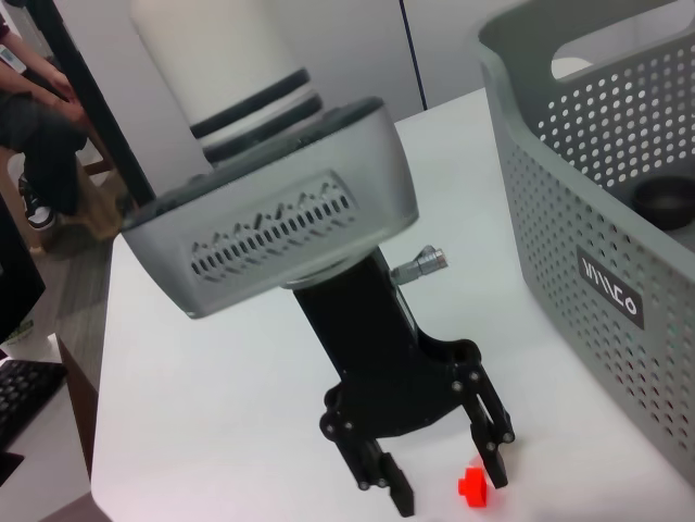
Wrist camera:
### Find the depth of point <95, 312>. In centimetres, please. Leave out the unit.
200

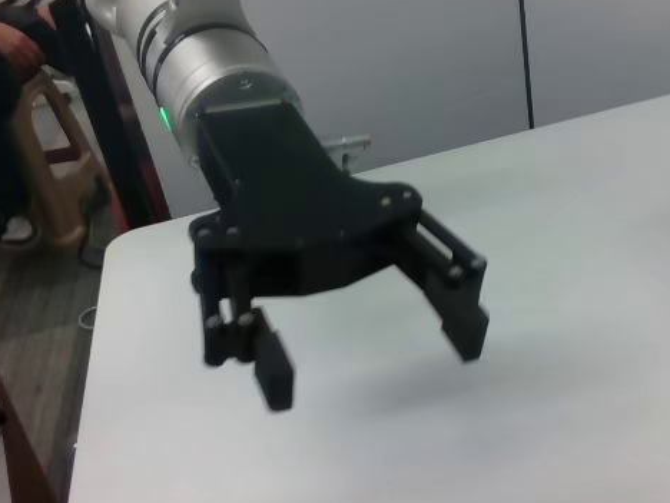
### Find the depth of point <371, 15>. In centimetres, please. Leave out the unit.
83

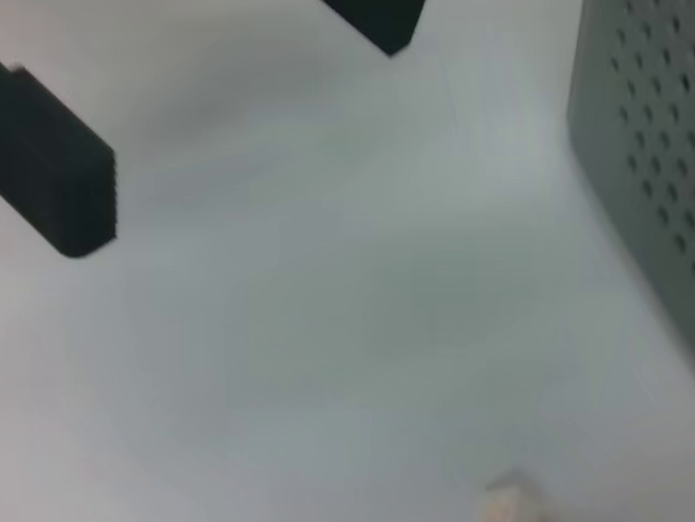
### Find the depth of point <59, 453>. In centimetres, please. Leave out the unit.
27

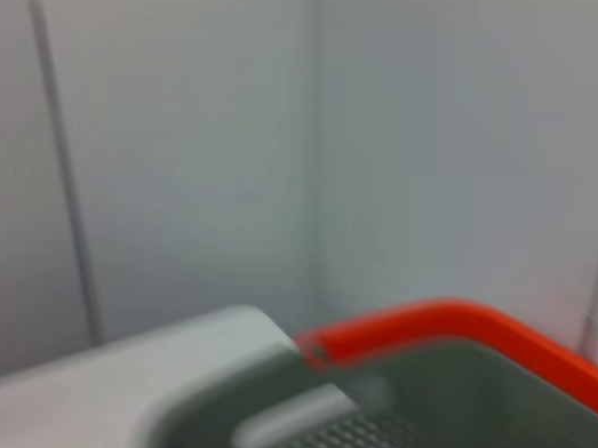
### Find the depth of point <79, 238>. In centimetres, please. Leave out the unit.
78

